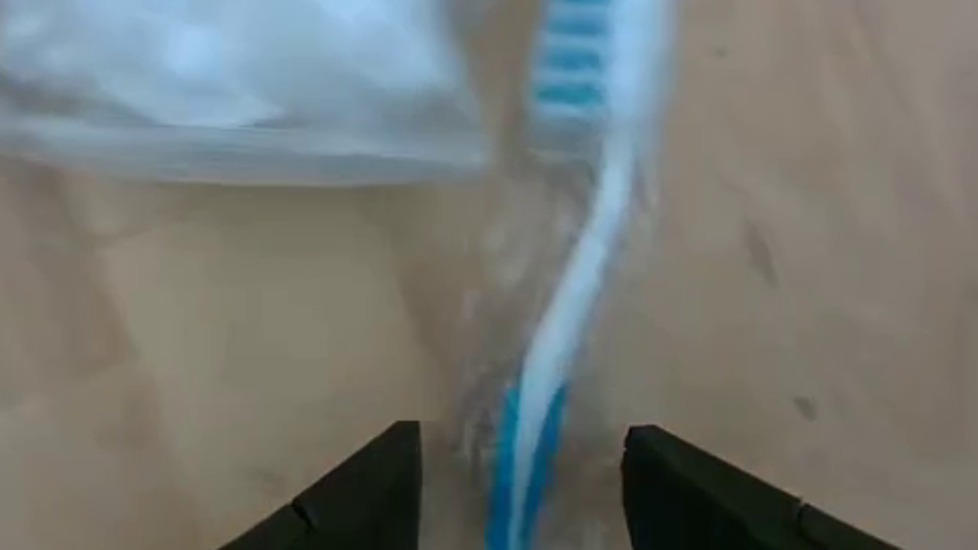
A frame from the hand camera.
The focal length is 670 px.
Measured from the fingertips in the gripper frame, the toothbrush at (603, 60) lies 1.6 centimetres right, 6.0 centimetres up and 3.0 centimetres forward.
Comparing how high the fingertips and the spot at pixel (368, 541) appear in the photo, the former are higher.
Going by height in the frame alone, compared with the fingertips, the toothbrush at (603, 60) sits higher.
